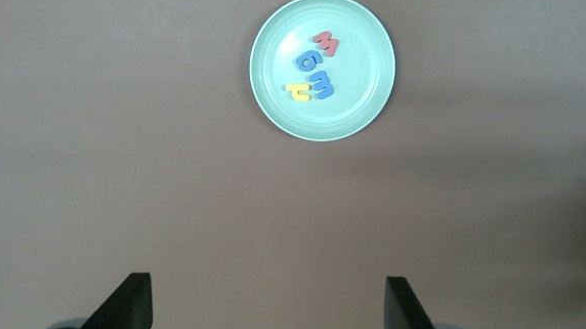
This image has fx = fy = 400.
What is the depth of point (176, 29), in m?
0.567
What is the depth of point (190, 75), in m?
0.581
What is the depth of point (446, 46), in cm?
55.4
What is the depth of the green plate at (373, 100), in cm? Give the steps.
Real size ≈ 20.1 cm
Edge pixels: (249, 67), (395, 67)
Size in pixels = 395 − 249 = 146 px
Depth = focal length × real size / size in pixels = 400 × 20.1 / 146 = 55.1 cm
